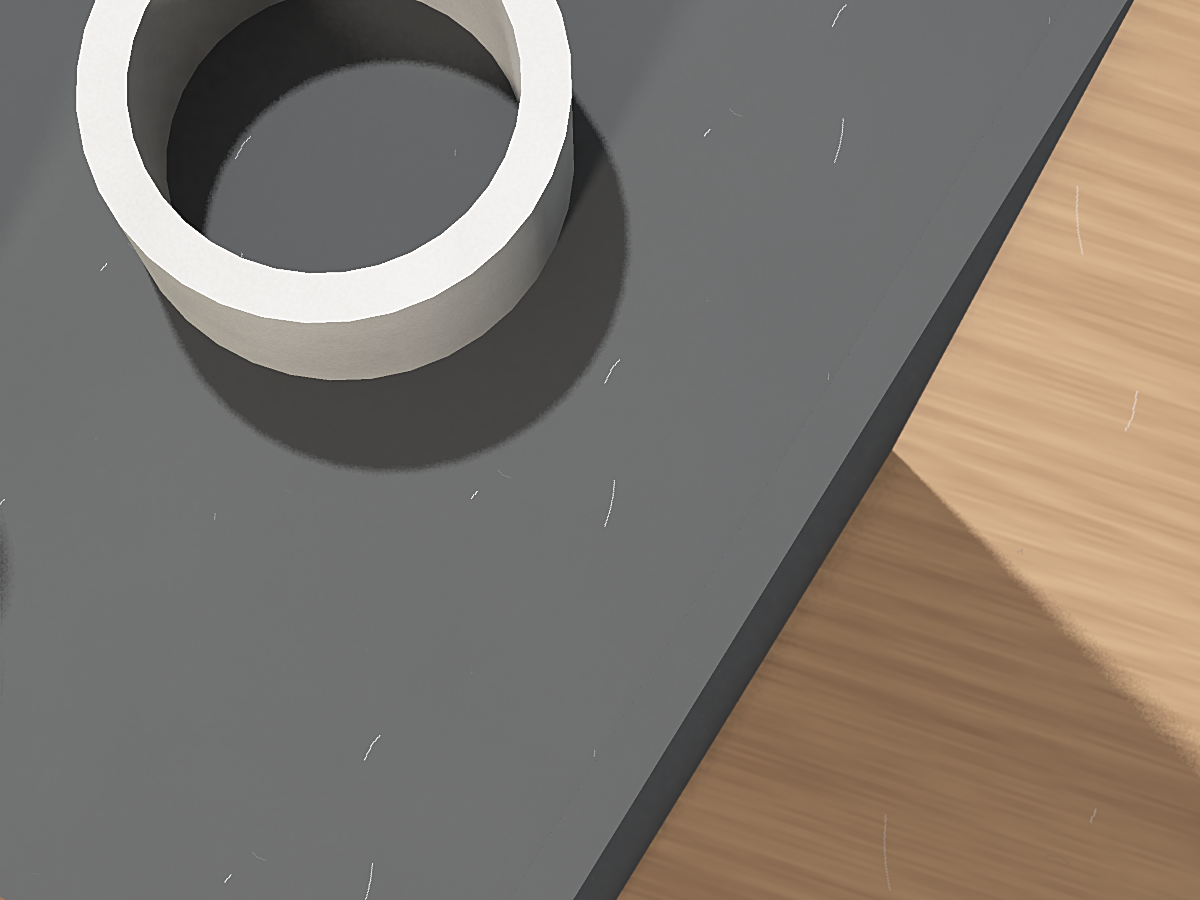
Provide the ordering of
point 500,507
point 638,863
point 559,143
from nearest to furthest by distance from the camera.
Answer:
point 559,143 < point 500,507 < point 638,863

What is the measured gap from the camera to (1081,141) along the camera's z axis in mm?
1164

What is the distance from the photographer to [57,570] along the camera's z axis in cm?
54.3

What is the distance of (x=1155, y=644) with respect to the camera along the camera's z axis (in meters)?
1.120

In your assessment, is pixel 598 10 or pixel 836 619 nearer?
pixel 598 10

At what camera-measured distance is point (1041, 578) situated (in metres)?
1.125

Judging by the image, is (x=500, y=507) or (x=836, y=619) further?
(x=836, y=619)

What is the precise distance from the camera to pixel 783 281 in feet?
1.822

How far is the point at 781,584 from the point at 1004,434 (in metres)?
0.500

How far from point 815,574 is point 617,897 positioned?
0.515ft

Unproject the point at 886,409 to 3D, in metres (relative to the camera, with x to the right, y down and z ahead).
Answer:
(0.069, -0.010, 0.639)

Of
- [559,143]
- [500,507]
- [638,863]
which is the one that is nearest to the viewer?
[559,143]

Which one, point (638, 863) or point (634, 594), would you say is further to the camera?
point (638, 863)

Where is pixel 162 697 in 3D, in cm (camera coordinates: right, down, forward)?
(-8.8, 5.0, 53.8)

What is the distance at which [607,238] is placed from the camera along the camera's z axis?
557mm

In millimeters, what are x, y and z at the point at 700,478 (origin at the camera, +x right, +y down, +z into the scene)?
(21, 6, 547)

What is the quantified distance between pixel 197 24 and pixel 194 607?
12.0 centimetres

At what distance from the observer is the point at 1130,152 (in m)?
1.163

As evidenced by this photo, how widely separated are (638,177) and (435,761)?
0.129 meters

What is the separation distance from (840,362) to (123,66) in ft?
0.514

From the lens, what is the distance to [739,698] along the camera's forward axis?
1105 mm

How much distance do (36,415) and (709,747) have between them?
0.590 m

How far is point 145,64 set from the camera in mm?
529
